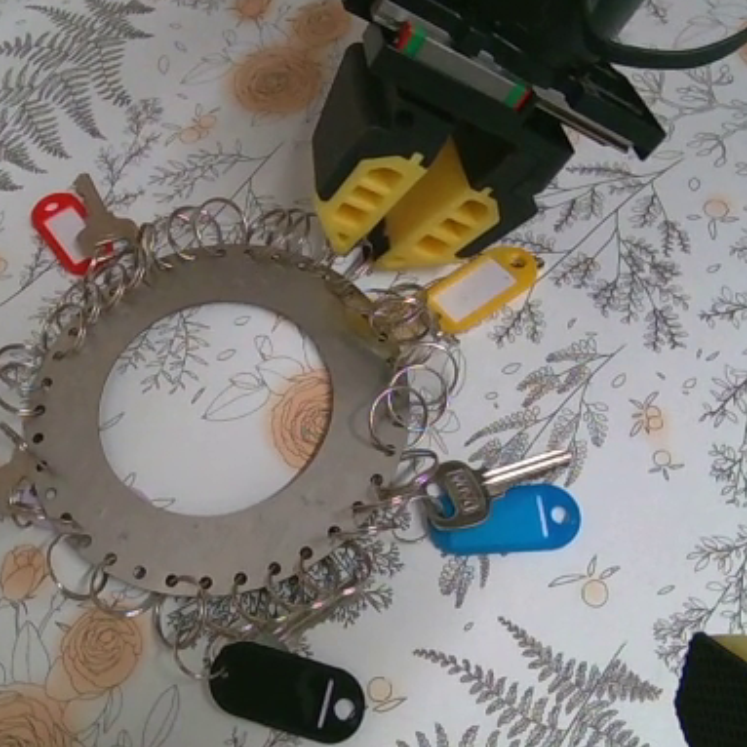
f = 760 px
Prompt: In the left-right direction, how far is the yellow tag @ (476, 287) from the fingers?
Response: I'd say 6.5 centimetres to the right.

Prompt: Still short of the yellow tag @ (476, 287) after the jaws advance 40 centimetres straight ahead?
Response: no

